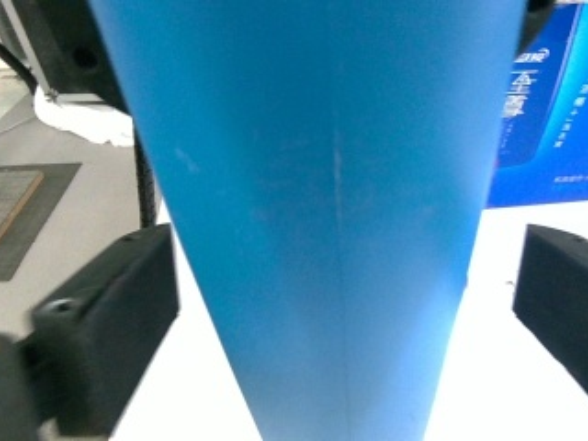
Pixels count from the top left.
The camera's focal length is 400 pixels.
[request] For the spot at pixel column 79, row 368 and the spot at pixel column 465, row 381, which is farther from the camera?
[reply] The spot at pixel column 465, row 381 is further.
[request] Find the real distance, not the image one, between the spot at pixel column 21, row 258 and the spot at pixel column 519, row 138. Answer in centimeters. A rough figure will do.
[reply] Estimated: 131 cm.
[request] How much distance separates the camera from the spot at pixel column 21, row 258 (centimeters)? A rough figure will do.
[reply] The spot at pixel column 21, row 258 sits about 117 cm away.
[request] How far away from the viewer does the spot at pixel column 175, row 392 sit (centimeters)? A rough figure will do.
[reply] Approximately 23 cm.
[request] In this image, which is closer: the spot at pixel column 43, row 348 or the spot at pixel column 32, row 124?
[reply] Pretty sure it's the spot at pixel column 43, row 348.
